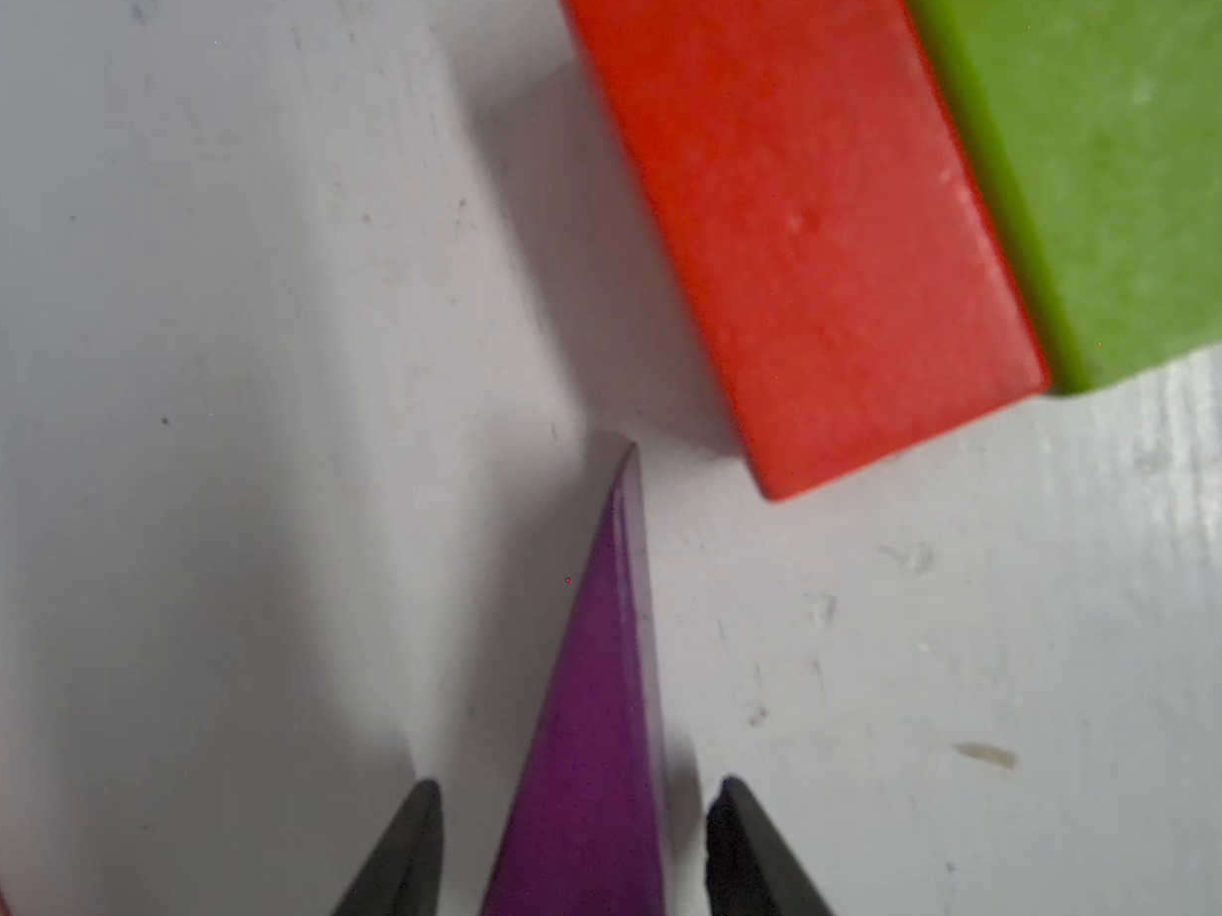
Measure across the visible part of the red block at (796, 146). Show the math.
True span ≈ 2.8 cm
Opposite edges: (649, 204), (936, 93)
Span in the image = sqrt((936 - 649)^2 + (204 - 93)^2) = 308 px
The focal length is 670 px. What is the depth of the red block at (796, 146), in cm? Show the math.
Depth = focal length * true span / span in the image = 670 * 2.8 / 308 = 6.1 cm
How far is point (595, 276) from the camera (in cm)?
9.8
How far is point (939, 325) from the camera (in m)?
0.06
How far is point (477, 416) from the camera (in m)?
0.10
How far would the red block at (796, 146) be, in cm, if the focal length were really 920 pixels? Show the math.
Depth = focal length * true span / span in the image = 920 * 2.8 / 308 = 8.4 cm
